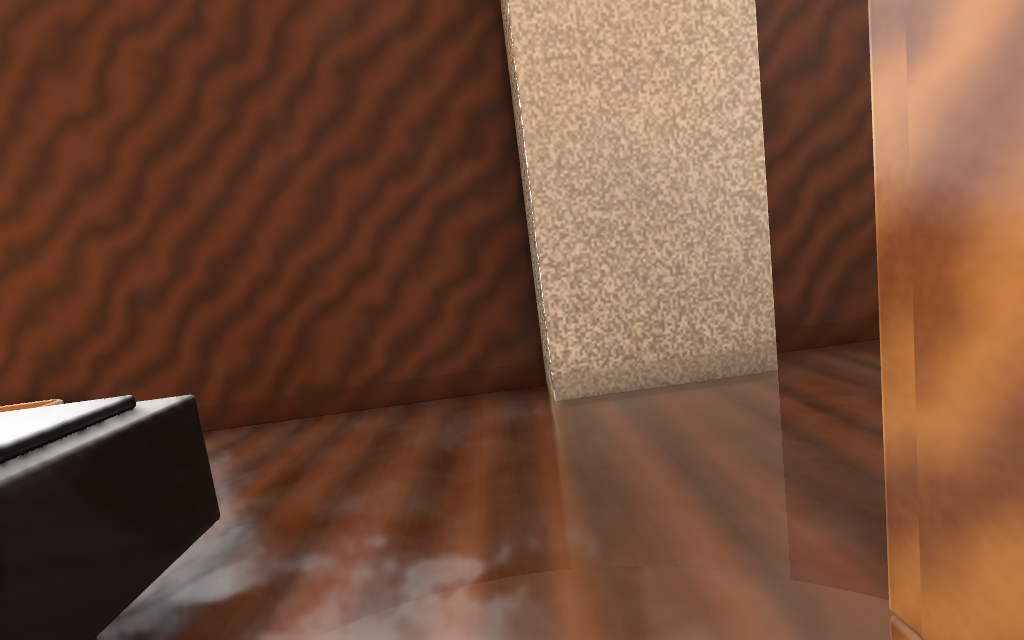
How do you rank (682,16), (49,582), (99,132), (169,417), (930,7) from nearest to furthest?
(930,7) → (49,582) → (169,417) → (682,16) → (99,132)

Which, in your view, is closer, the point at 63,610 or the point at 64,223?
the point at 63,610

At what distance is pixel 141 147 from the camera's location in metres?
0.442

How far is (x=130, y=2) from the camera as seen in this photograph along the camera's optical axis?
428 millimetres

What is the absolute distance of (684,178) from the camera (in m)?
0.410

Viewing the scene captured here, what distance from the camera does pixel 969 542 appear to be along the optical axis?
0.303 ft

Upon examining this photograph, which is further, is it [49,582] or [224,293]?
[224,293]

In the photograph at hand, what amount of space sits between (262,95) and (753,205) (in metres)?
0.442

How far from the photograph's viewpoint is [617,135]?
403 millimetres

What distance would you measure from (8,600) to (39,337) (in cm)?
45.0

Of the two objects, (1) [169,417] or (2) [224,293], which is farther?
(2) [224,293]

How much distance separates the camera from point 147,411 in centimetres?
19.6

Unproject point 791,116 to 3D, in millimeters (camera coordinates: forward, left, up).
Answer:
(468, -266, 194)

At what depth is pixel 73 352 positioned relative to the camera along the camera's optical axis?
0.460m

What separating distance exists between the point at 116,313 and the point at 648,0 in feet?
1.776

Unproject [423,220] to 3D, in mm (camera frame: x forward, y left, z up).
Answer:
(462, 83, 93)

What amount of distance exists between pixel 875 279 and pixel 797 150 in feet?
0.500

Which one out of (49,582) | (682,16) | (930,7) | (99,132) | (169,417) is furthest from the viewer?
(99,132)

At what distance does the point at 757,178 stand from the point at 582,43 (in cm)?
18.3

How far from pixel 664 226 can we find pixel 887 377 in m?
0.324

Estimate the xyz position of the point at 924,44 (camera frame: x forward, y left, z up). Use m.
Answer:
(0.088, -0.074, 0.049)

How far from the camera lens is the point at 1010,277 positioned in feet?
0.259

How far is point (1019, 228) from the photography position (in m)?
0.077
